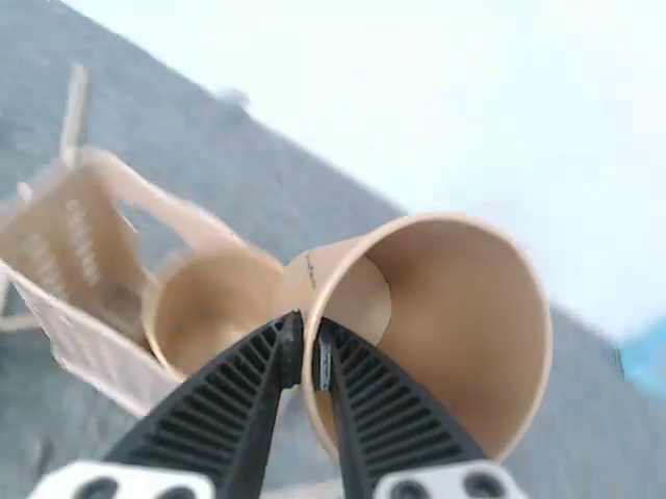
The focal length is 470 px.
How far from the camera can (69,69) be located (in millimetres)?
449

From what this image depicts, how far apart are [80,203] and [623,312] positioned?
1.669 ft

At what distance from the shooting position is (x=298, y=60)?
1.417ft

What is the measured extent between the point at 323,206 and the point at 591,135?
0.805ft

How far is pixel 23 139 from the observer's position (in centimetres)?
40.0

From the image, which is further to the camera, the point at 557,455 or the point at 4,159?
the point at 557,455

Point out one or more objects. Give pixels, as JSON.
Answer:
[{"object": "paper cup", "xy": [458, 333]}]

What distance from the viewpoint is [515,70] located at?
36.8 cm

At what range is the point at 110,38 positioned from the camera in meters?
0.484

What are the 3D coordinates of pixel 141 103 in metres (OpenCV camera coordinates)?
(-0.197, -0.143, 0.459)

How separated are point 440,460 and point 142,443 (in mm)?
52

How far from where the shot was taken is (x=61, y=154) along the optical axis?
15.96 inches

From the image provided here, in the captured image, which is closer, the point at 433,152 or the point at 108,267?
the point at 108,267

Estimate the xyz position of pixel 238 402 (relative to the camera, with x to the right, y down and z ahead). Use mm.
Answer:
(-21, 31, 96)

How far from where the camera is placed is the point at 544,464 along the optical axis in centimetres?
42.2

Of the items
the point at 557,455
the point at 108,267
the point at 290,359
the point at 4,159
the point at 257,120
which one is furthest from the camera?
the point at 257,120

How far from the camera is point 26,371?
0.320 m

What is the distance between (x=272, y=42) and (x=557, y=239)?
331 mm
